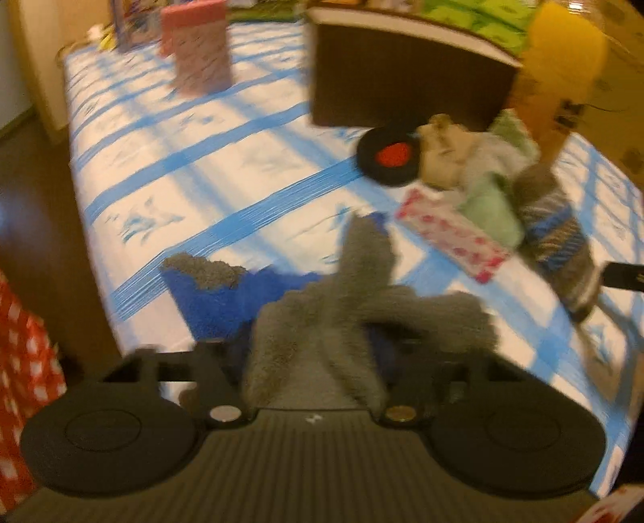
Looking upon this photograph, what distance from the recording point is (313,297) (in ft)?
0.513

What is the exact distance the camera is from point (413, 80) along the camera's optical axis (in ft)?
0.859

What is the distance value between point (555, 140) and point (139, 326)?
1.334 feet

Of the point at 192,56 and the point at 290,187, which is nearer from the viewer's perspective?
the point at 290,187

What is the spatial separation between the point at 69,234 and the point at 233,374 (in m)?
1.189

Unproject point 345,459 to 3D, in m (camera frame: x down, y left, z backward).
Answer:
(0.038, -0.006, -0.046)

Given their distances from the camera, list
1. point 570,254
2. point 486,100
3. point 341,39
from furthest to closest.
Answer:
1. point 486,100
2. point 341,39
3. point 570,254

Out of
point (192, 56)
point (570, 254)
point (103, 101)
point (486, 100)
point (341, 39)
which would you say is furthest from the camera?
point (103, 101)

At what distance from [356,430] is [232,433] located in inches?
1.00

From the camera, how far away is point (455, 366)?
0.252 ft

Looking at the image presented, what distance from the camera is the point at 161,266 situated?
181mm

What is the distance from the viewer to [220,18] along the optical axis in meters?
0.284

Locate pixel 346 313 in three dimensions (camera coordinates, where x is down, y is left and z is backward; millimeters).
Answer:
(29, -16, -145)

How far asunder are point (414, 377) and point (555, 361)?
0.188 metres

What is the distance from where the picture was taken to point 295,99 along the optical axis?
0.349m

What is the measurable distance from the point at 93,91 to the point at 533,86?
695 mm

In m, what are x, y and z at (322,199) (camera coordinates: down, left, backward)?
(-0.045, -0.006, -0.240)

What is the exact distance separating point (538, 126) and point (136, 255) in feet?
1.273

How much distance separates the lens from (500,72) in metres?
0.240

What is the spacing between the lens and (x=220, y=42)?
31.2cm

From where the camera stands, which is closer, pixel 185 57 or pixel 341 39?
pixel 341 39

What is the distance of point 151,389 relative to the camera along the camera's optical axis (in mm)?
62

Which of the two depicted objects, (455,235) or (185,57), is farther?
(185,57)
